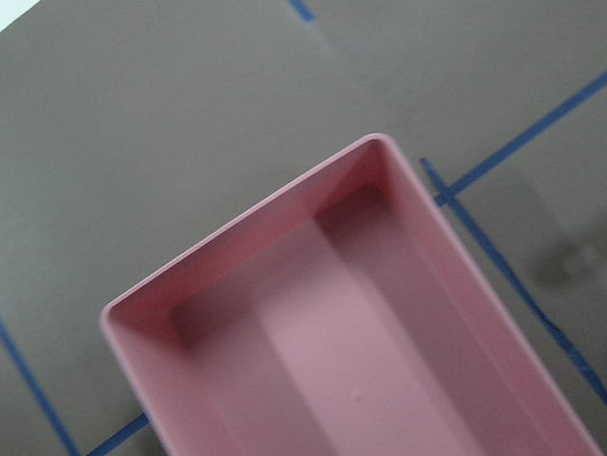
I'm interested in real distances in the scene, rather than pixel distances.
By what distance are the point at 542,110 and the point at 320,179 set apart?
0.705 feet

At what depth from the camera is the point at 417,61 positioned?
0.468 meters

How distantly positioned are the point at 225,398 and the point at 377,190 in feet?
0.735

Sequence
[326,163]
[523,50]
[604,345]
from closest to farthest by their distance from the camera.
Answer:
[326,163] < [604,345] < [523,50]

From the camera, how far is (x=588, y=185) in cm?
44.0

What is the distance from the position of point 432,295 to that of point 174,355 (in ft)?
0.734

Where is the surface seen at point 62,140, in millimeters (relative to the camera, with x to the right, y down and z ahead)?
(-233, -85, 495)

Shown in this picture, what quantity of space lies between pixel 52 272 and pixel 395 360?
0.325 meters

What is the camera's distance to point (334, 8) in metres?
0.482

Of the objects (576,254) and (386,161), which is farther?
(576,254)

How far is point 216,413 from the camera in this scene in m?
0.440

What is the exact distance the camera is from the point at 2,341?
478 mm

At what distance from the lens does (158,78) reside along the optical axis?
1.615ft

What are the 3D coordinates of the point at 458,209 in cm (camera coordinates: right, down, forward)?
(13.3, -1.6, 44.9)

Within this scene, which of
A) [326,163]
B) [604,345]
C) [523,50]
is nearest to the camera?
[326,163]

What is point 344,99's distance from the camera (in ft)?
1.545

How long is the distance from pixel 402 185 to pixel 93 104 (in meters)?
0.310

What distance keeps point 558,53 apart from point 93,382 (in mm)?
506

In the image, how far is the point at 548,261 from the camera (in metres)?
0.436

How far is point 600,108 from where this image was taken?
0.447 metres

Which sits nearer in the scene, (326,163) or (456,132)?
(326,163)

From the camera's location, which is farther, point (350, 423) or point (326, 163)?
point (350, 423)

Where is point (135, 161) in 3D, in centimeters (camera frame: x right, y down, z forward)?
(-15.8, -6.3, 48.5)
